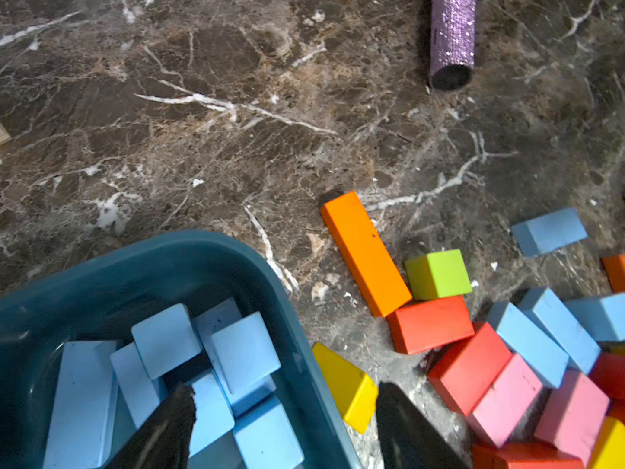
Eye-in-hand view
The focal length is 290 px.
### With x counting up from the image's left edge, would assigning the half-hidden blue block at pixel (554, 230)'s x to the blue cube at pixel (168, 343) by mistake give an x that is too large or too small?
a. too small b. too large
b. too large

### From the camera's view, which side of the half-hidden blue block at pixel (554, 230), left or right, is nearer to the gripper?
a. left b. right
a. left

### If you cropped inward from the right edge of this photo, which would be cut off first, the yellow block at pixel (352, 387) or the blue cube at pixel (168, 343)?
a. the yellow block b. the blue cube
a. the yellow block

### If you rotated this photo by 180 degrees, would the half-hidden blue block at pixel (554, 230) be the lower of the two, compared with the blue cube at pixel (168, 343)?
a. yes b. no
a. yes

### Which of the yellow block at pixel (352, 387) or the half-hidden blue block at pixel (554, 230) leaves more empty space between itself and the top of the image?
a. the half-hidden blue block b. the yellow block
b. the yellow block

